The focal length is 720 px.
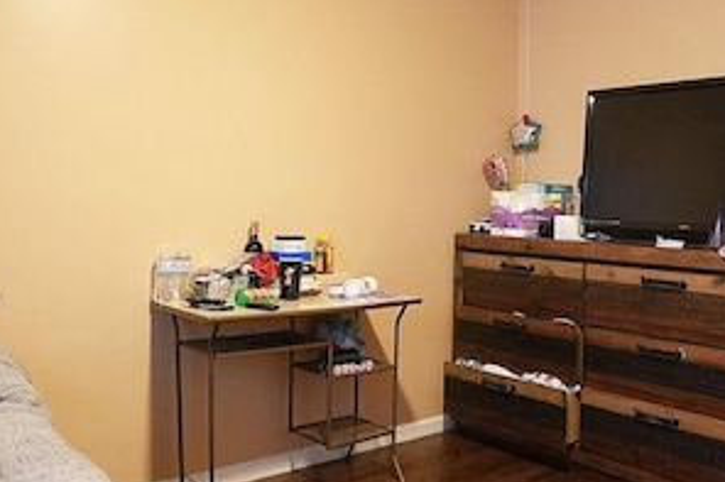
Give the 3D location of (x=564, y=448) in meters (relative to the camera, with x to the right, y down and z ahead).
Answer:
(0.90, 0.91, 3.15)

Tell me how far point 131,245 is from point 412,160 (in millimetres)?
1411

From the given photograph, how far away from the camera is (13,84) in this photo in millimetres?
2564

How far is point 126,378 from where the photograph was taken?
287 cm

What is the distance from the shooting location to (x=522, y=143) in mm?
3889

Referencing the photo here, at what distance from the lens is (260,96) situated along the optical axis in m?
3.10

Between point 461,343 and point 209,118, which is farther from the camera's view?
point 461,343

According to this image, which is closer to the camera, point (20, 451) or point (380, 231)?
point (20, 451)

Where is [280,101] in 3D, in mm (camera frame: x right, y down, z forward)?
(-339, -606, 3149)

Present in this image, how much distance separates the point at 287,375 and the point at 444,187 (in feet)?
4.05

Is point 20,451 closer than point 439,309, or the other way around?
point 20,451

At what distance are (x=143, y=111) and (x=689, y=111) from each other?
230 centimetres

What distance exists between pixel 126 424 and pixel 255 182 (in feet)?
3.46

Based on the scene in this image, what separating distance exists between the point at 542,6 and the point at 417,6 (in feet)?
2.69

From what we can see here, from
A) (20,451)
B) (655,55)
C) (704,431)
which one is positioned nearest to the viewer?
(20,451)

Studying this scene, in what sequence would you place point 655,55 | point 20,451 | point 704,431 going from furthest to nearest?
point 655,55 > point 704,431 > point 20,451

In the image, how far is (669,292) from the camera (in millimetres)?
2790

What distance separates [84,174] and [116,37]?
0.52 m

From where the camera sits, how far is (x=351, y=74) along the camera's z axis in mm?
3348

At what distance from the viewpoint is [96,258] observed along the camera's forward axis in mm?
2766

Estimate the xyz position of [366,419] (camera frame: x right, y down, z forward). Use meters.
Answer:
(0.03, 0.84, 3.49)

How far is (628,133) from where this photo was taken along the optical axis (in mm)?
3339

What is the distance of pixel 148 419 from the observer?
2931mm
